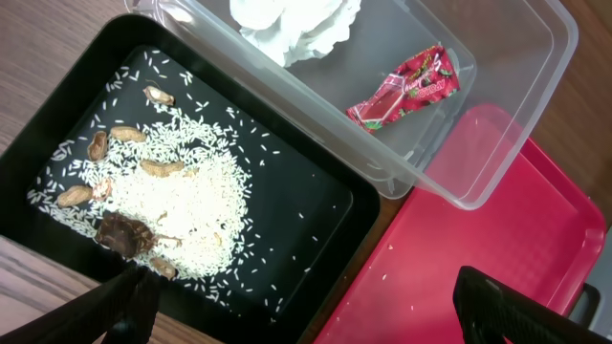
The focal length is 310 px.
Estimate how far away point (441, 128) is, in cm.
34.0
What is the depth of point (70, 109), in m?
0.238
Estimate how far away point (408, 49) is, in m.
0.330
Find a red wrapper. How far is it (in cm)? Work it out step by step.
Pixel: (422, 82)
Edge pixels: (392, 74), (411, 112)
Apparent span = sqrt((411 - 392)**2 + (112 - 74)**2) = 42 px
True span ~ 4.2 cm
Depth = focal length * true span / apparent span = 310 * 4.2 / 42 = 31.0 cm
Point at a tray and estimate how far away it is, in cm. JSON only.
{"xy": [313, 202], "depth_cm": 31.5}
